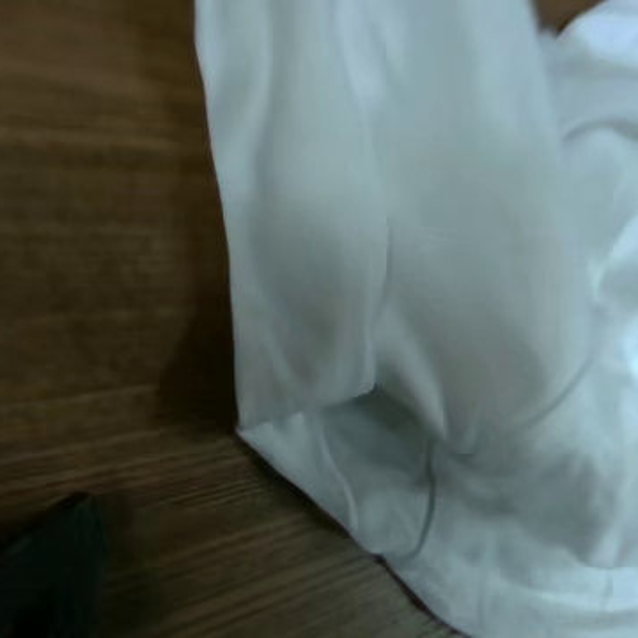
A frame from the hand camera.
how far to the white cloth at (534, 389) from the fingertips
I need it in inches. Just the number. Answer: 2
